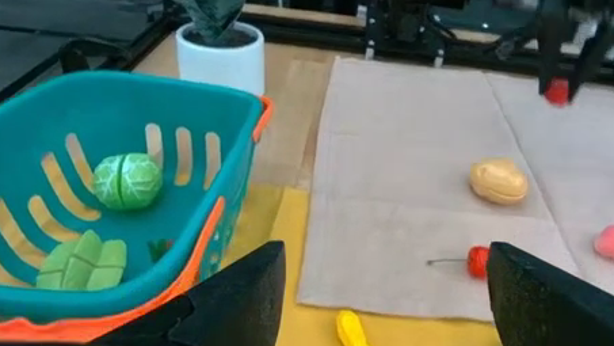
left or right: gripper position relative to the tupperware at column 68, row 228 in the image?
Right
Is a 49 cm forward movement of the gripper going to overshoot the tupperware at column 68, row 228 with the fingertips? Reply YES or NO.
YES
